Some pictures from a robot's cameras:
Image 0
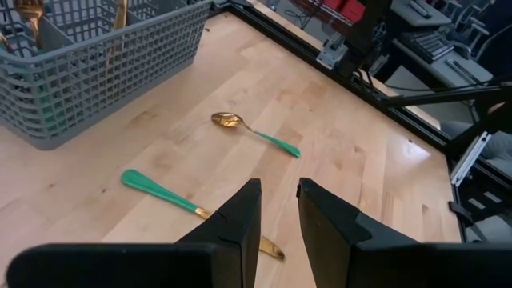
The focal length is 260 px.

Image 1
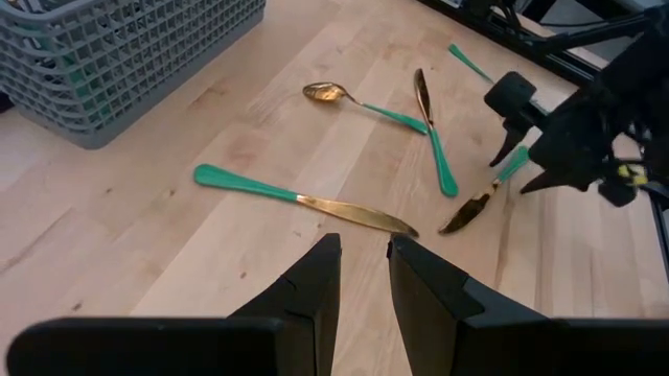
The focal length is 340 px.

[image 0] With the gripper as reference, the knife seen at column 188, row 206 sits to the left.
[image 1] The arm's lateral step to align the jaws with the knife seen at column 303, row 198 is 4.4 cm to the left.
